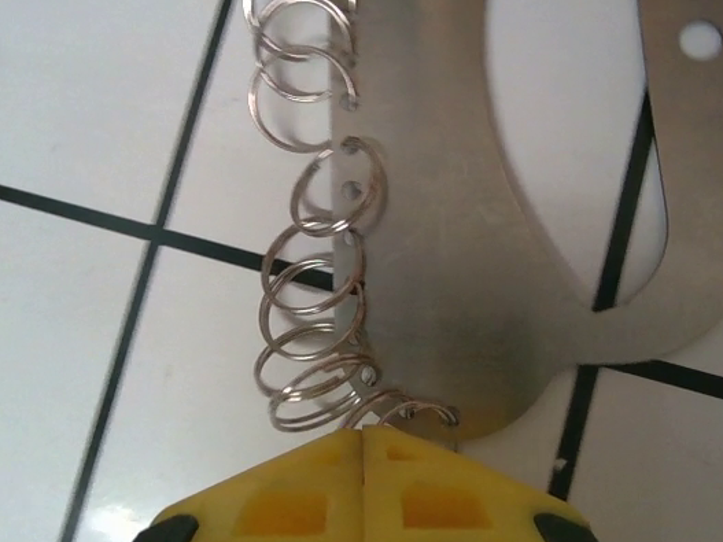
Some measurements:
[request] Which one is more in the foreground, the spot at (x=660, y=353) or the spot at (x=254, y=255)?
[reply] I'd say the spot at (x=660, y=353).
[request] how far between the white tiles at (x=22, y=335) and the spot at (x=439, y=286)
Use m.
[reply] Straight line: 0.105 m.
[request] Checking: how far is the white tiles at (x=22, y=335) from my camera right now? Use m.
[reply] It's about 0.134 m away.
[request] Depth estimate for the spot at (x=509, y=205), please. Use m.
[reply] I'd say 0.112 m.
